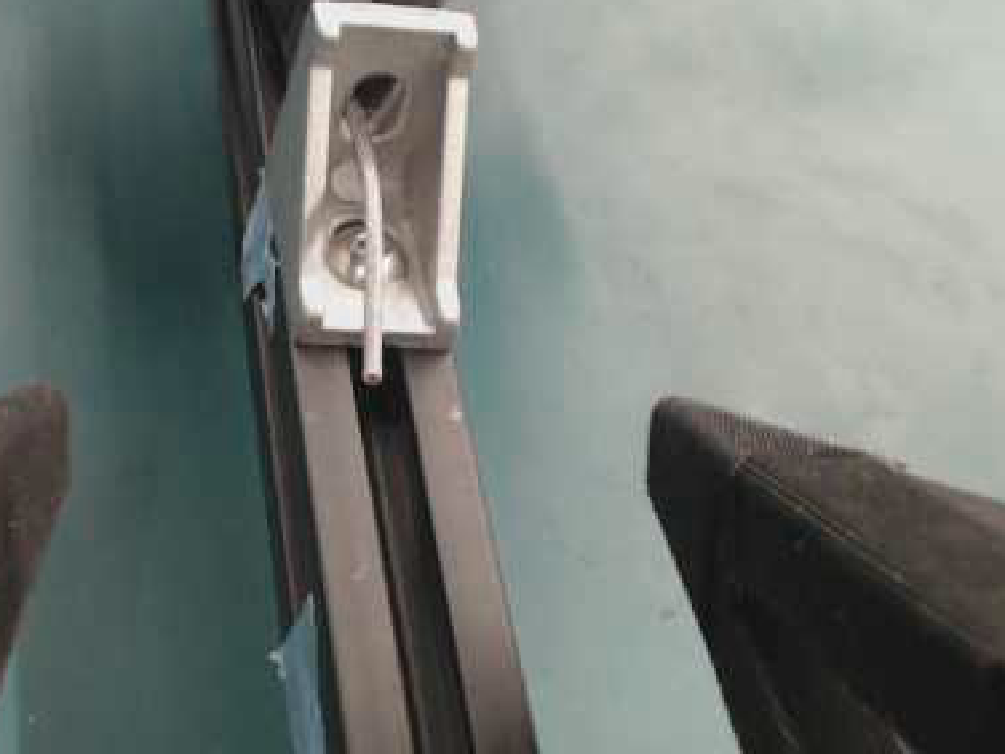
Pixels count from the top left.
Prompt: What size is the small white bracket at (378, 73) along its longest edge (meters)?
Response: 0.037 m

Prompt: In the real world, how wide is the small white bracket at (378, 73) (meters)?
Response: 0.022 m

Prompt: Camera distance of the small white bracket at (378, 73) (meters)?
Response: 0.193 m

